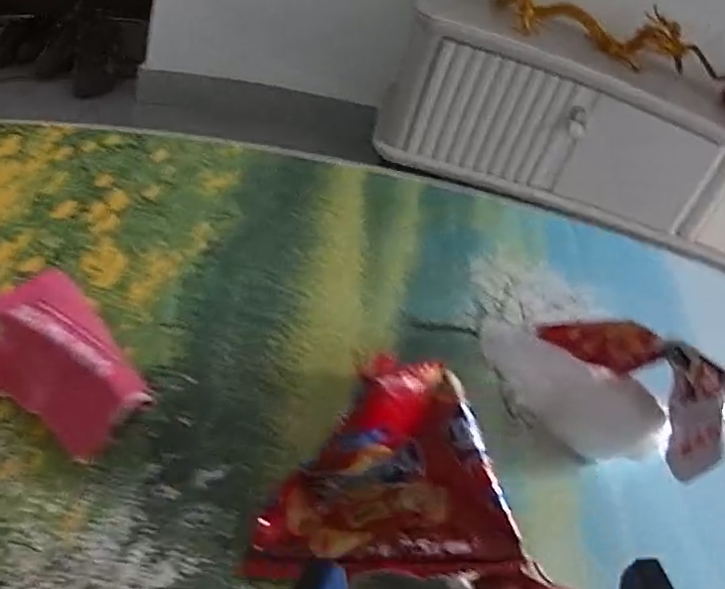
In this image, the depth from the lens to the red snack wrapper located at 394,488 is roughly 0.18 m.
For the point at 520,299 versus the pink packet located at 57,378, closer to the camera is the pink packet located at 57,378.
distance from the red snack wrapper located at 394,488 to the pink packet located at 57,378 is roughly 0.12 m
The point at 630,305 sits 0.32 m from the camera.
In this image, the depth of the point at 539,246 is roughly 0.34 m.
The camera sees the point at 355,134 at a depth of 1.37 m.
